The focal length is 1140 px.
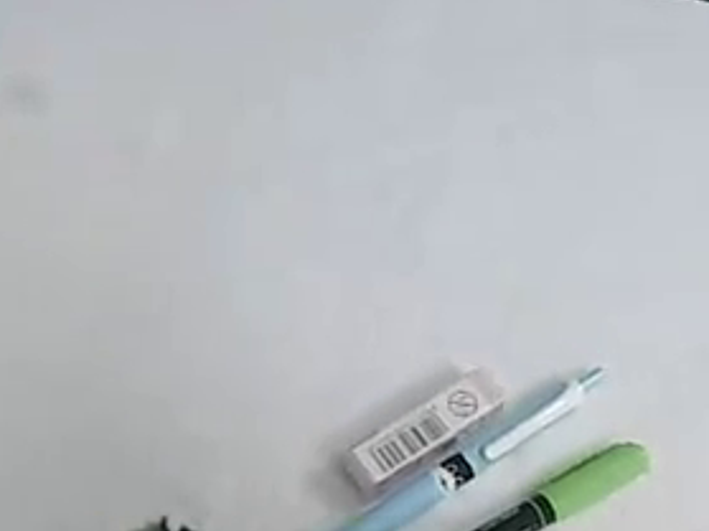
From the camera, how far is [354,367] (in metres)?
0.42

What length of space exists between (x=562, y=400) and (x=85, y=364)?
0.17 metres

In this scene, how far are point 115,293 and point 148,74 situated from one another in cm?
11.1

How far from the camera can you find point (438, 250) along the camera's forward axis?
0.45 m

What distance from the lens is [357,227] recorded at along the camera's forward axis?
452 mm

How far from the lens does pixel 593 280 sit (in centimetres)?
44.3

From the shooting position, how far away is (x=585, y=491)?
0.39m

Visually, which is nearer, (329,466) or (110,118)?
(329,466)

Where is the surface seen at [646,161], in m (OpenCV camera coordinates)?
(0.116, -0.041, 0.477)

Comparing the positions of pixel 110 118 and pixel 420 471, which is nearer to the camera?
pixel 420 471

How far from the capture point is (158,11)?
20.09 inches

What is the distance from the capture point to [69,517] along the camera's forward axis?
1.238 feet

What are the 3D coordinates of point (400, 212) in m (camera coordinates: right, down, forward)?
(0.018, -0.021, 0.457)

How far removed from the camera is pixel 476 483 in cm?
39.5

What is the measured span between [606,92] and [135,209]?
0.20 metres

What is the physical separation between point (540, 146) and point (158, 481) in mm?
208

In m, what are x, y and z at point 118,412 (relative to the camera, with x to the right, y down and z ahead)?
(-0.084, 0.052, 0.400)

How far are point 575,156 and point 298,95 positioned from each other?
116 mm

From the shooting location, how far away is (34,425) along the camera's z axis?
0.40 meters

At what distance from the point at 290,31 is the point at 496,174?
0.372 feet

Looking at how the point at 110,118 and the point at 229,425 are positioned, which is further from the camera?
the point at 110,118
